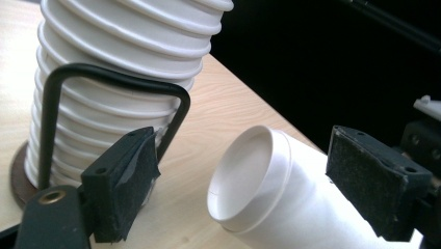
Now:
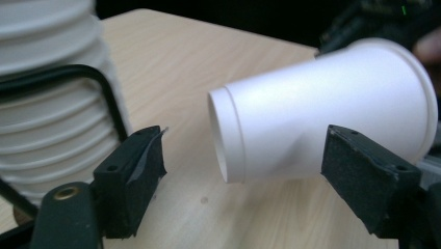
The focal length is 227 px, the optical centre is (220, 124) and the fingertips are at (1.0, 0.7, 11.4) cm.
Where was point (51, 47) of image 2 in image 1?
[172, 67]
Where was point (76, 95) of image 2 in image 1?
[158, 106]
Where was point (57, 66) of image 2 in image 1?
[167, 82]
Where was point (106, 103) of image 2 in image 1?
[171, 119]
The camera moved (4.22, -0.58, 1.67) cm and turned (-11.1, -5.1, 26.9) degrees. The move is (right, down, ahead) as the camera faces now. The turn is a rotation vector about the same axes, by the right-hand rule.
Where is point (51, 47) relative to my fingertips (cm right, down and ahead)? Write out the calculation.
Same point in image 1: (172, 67)
Lens distortion: small
Without the rotation = (172, 67) rotated by (11.1, 5.1, -26.9) degrees = (158, 46)
Parallax in x = 158 - 51 = 107 px
Pixels from centre = 158 - 220 = -62 px
Depth = (focal length · move right - pixels from centre · move ahead) / parallax = (227 · 4.22 - (-62) · 1.67) / 107 = (957.94 - (-103.54)) / 107 = 1061.48 / 107 = 9.9 cm
Right of the camera = (x - centre x) · depth / focal length = (51 - 220) · 9.9 / 227 = -7.4 cm
Down from the camera = (y - centre y) · depth / focal length = (47 - 124) · 9.9 / 227 = -3.4 cm
From the fingertips = (right, down, depth) - fingertips = (-7.4, -3.4, 9.9) - (1.0, 0.7, 11.4) = (-8.4, -4.1, -1.5) cm
If I closed now, would that point be between the fingertips? no
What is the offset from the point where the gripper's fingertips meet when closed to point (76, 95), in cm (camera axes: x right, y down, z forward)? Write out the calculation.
Same point in image 1: (158, 106)
Lens distortion: small
Without the rotation = (158, 106) rotated by (11.1, 5.1, -26.9) degrees = (166, 89)
Parallax in x = 166 - 76 = 90 px
Pixels from centre = 166 - 220 = -54 px
Depth = (focal length · move right - pixels from centre · move ahead) / parallax = (227 · 4.22 - (-54) · 1.67) / 90 = (957.94 - (-90.18)) / 90 = 1048.12 / 90 = 11.6 cm
Right of the camera = (x - centre x) · depth / focal length = (76 - 220) · 11.6 / 227 = -7.4 cm
Down from the camera = (y - centre y) · depth / focal length = (95 - 124) · 11.6 / 227 = -1.5 cm
From the fingertips = (right, down, depth) - fingertips = (-7.4, -1.5, 11.6) - (1.0, 0.7, 11.4) = (-8.4, -2.2, 0.2) cm
If I closed now, would that point be between the fingertips? no
